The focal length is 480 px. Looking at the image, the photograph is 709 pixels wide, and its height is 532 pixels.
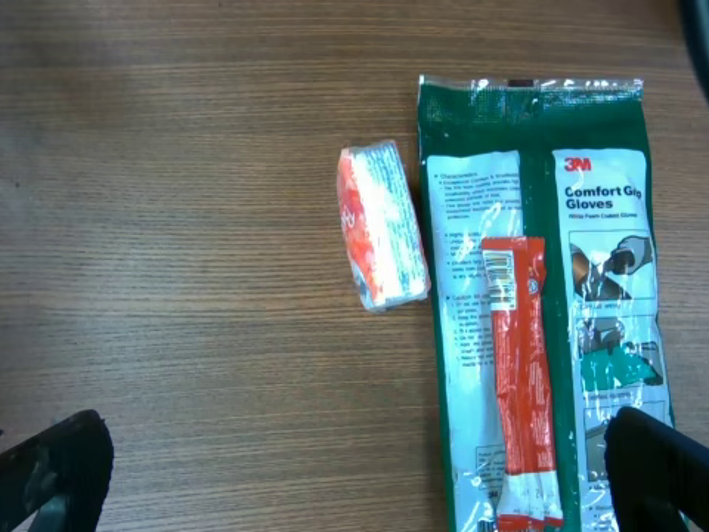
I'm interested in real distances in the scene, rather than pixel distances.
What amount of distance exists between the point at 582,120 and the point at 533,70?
0.138 ft

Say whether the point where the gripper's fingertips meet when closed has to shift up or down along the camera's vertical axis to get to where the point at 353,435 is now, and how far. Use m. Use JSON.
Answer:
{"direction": "down", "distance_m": 0.055}

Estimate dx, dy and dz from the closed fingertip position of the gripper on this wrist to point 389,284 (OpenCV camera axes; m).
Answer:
(0.014, -0.026, 0.113)

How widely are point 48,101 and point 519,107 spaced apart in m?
0.26

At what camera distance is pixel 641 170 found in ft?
0.89

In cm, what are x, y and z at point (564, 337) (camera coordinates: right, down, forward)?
(11.1, 3.8, 25.0)

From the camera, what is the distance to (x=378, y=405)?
0.837 ft

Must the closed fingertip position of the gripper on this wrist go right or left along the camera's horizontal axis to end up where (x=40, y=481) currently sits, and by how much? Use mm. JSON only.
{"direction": "left", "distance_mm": 49}

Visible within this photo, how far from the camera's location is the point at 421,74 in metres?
0.27

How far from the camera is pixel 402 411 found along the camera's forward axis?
0.26m

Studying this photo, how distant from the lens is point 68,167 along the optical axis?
0.826 feet

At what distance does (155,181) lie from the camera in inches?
10.06

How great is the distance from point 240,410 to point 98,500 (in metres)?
0.16

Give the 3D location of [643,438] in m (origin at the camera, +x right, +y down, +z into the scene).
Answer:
(0.046, 0.028, 0.075)

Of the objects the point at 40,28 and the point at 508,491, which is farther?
the point at 40,28

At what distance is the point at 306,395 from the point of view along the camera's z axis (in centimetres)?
25.2

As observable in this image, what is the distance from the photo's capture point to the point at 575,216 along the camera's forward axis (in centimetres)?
25.8

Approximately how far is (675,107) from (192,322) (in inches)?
12.28

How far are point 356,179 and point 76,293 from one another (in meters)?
0.16

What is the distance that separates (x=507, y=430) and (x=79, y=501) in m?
0.20

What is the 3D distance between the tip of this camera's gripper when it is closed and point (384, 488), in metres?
0.18

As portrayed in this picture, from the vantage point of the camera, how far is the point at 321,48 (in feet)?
0.89

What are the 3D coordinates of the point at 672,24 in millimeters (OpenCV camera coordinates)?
(200, -152, 295)

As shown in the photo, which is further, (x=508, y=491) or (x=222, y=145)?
(x=222, y=145)
